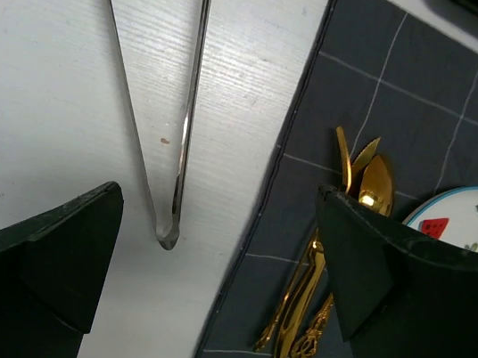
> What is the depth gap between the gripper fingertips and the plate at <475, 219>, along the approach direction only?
approx. 8.4 cm
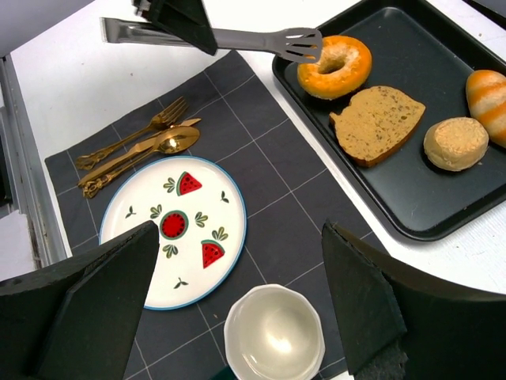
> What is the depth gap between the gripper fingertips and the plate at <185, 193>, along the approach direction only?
approx. 19.2 cm
